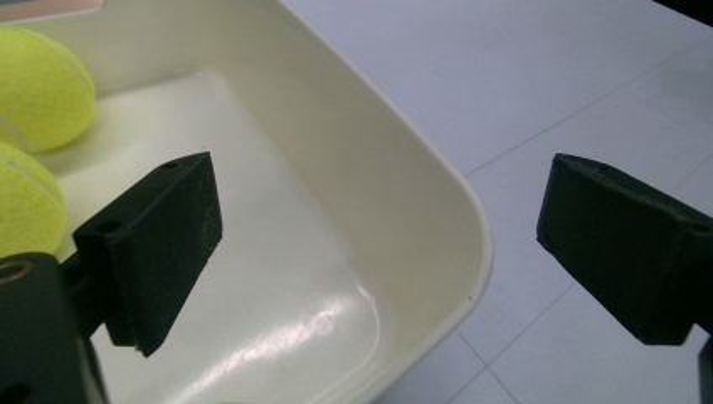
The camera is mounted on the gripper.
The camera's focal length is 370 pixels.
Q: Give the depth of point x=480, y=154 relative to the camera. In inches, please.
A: 10.4 in
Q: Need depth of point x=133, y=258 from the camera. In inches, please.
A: 2.5 in
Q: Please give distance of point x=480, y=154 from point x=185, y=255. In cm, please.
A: 22.9 cm
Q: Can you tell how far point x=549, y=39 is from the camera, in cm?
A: 39.0 cm
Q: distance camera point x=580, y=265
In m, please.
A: 0.082 m
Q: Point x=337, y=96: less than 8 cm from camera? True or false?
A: False
